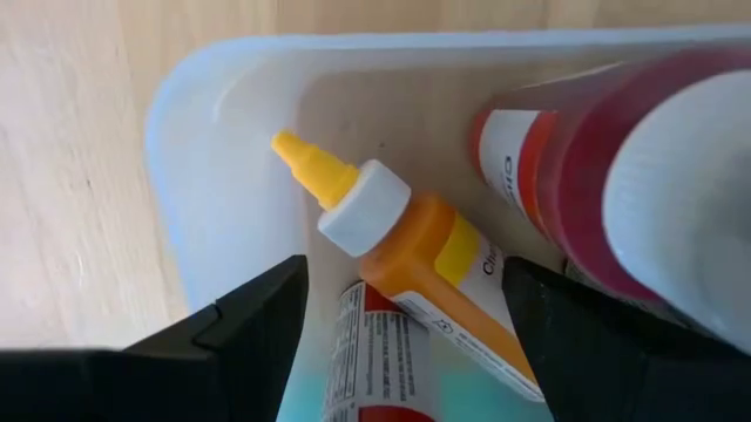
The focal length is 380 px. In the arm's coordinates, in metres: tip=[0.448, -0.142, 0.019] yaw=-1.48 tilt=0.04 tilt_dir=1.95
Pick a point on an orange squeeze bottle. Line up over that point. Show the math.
Orange squeeze bottle: at (410, 245)
Spot straight below the gripper: (411, 273)
Gap right in the picture ≈ -0.002 m
Gap up in the picture ≈ 0.014 m
Picture right, in the arm's axes = (cos(yaw), sin(yaw)) = (cos(-1.48), sin(-1.48)) = (0.091, -0.996)
Picture up, in the arm's axes = (-sin(yaw), cos(yaw)) = (0.996, 0.091)
Move = gap right * picture right + gap up * picture up = -0.002 * (0.091, -0.996) + 0.014 * (0.996, 0.091) = (0.014, 0.003) m
New position = tip + move = (0.448, -0.142) + (0.014, 0.003) = (0.462, -0.139) m
Distance to move = sqrt(0.014^2 + 0.003^2) = 0.014 m
Lined up before the move (within 0.02 m)? 0.014 < 0.02, so yes
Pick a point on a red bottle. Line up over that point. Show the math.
Red bottle: at (587, 152)
Spot straight below the gripper: (411, 273)
Gap right in the picture ≈ 0.022 m
Gap up in the picture ≈ 0.044 m
Picture right, in the arm's axes = (cos(yaw), sin(yaw)) = (cos(-1.48), sin(-1.48)) = (0.091, -0.996)
Picture up, in the arm's axes = (-sin(yaw), cos(yaw)) = (0.996, 0.091)
Move = gap right * picture right + gap up * picture up = 0.022 * (0.091, -0.996) + 0.044 * (0.996, 0.091) = (0.046, -0.018) m
New position = tip + move = (0.448, -0.142) + (0.046, -0.018) = (0.494, -0.160) m
Distance to move = sqrt(0.046^2 + (-0.018)^2) = 0.049 m
Lined up before the move (within 0.02 m)? 0.049 >= 0.02, so no
